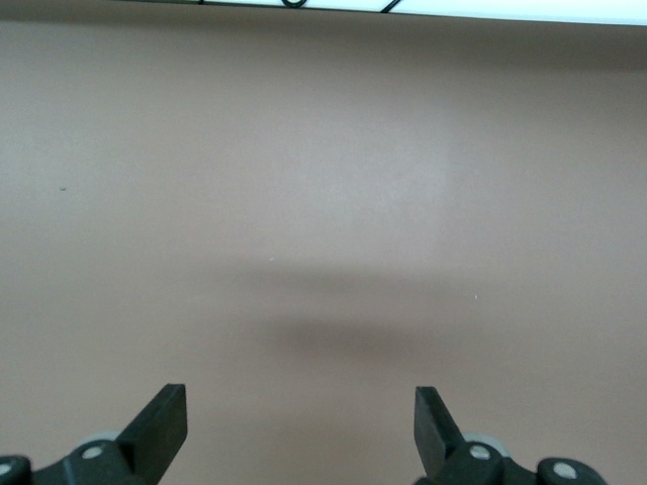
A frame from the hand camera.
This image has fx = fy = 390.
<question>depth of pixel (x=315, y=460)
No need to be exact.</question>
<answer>55 cm</answer>
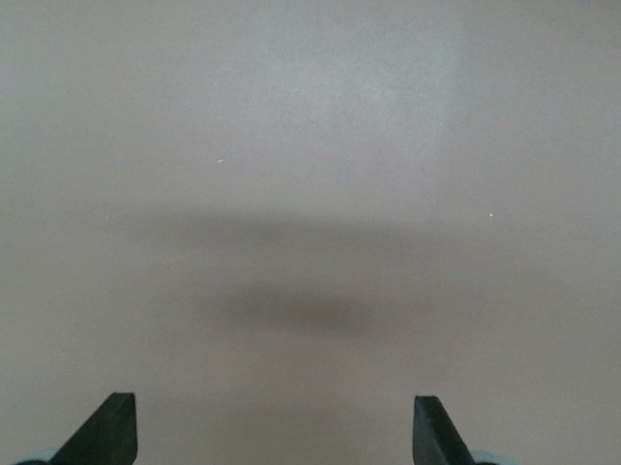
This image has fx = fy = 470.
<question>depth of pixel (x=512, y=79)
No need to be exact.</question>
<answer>45 cm</answer>
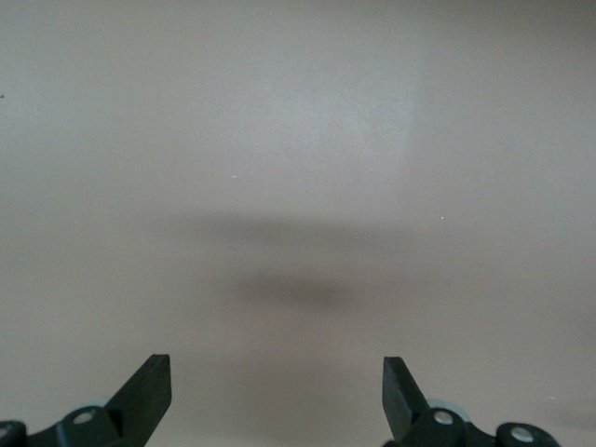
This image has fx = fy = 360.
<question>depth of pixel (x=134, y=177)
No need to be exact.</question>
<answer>47 cm</answer>
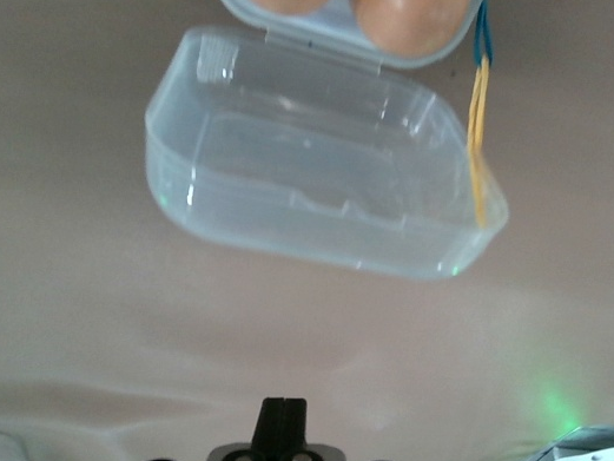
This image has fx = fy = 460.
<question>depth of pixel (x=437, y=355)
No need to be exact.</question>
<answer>42 cm</answer>
